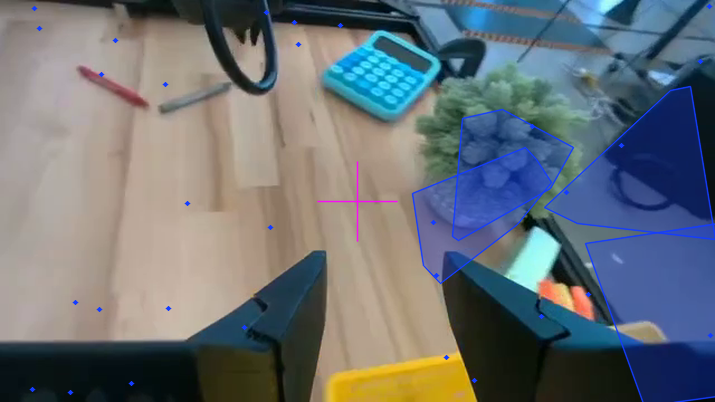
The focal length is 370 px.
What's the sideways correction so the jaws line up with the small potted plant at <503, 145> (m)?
0.105 right
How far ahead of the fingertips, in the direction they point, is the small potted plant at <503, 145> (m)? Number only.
0.190
